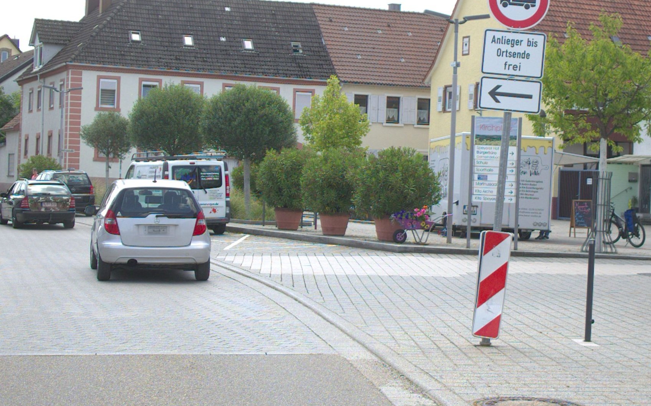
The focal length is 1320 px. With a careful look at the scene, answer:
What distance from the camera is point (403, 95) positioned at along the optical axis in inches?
2940

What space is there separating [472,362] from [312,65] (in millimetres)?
62636

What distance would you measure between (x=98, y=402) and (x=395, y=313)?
719cm

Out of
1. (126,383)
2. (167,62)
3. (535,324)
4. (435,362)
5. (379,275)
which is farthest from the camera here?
(167,62)

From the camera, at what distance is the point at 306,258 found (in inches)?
1014

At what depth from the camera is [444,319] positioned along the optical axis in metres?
15.4

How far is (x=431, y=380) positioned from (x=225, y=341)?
10.7 feet

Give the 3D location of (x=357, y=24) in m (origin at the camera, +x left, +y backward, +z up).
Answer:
(-1.88, -76.93, 10.40)

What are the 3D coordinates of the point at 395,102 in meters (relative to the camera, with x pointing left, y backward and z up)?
(-3.94, -74.37, 5.63)

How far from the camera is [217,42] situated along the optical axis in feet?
238

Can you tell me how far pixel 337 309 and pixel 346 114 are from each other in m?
44.3

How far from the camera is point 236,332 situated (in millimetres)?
13869

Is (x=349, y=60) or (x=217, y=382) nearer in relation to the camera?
(x=217, y=382)

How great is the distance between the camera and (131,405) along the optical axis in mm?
8946

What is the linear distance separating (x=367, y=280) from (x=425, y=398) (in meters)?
11.5

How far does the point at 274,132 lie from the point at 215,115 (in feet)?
7.94

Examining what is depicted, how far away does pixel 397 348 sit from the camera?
1225 centimetres

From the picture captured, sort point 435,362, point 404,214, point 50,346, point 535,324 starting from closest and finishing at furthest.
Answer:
point 435,362 → point 50,346 → point 535,324 → point 404,214

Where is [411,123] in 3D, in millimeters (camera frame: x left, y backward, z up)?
(-4910, -74841, 4471)

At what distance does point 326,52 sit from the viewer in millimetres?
74340

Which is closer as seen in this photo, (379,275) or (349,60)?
(379,275)

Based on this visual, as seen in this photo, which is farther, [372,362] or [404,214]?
[404,214]

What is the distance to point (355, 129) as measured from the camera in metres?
60.0
